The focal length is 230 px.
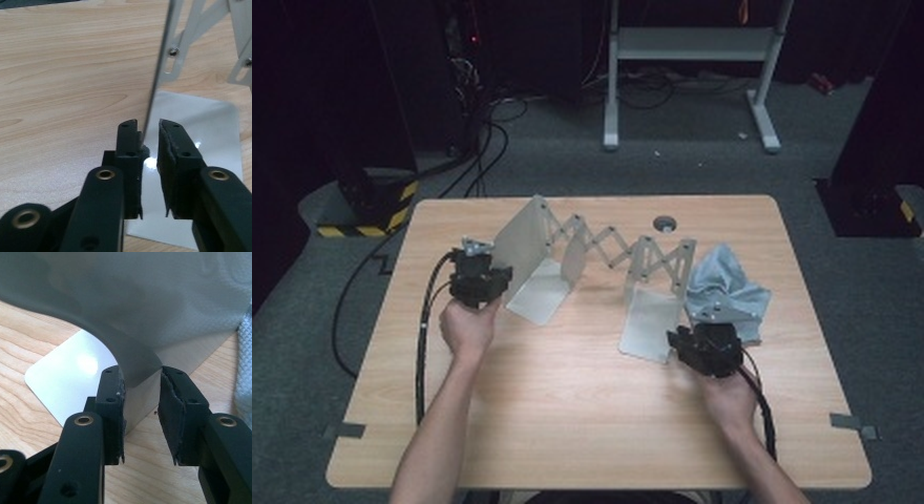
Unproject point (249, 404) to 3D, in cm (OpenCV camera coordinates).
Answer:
(7.3, 1.6, 13.5)

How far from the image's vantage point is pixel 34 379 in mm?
164

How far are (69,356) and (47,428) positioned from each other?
56 millimetres

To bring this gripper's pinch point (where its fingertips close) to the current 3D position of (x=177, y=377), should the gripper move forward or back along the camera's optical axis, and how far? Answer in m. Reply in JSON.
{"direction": "back", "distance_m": 0.020}

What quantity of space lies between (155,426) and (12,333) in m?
0.144

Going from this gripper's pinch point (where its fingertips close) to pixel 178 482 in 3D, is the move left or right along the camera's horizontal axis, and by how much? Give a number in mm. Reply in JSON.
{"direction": "right", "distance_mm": 20}

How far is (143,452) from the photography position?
0.425 feet

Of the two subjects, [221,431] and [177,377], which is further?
[177,377]

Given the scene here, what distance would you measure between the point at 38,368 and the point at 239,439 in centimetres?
14.6

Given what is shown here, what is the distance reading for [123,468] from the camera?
0.126 meters

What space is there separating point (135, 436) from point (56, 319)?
0.123m

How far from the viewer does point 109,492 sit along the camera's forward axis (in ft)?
0.395

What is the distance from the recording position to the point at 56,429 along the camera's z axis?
0.142 meters

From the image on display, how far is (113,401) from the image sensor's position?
0.257ft

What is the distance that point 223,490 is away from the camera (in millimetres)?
62

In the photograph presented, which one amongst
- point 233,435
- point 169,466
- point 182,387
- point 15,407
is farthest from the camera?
point 15,407

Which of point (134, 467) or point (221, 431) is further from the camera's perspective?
point (134, 467)

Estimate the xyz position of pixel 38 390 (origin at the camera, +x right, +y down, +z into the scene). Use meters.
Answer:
(-0.061, 0.008, 0.159)

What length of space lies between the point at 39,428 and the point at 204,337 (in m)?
0.114

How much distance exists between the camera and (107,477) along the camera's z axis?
125 millimetres

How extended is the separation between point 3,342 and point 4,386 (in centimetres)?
4.5

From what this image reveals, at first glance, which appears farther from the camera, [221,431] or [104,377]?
[104,377]

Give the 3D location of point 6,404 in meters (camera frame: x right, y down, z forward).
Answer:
(-0.082, 0.018, 0.155)

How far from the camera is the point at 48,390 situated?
158mm

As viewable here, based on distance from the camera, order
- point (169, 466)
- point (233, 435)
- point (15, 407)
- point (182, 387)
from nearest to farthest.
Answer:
1. point (233, 435)
2. point (182, 387)
3. point (169, 466)
4. point (15, 407)

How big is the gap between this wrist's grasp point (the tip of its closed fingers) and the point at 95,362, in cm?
6.5

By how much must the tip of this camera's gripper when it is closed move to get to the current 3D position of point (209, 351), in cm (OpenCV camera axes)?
(4.9, -2.5, 4.3)
